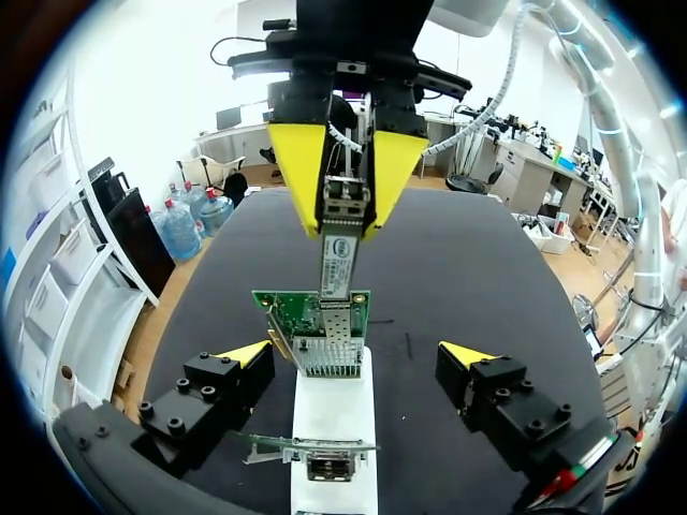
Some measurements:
* **the module at x=341, y=243 vs the white stand at x=333, y=420 closest:** the module
* **the spot at x=278, y=175 vs the green network card at x=312, y=311 closest:** the green network card at x=312, y=311
* **the spot at x=250, y=138 vs the spot at x=214, y=372 closest:** the spot at x=214, y=372
* **the spot at x=251, y=120 vs the spot at x=498, y=379 closest:** the spot at x=498, y=379
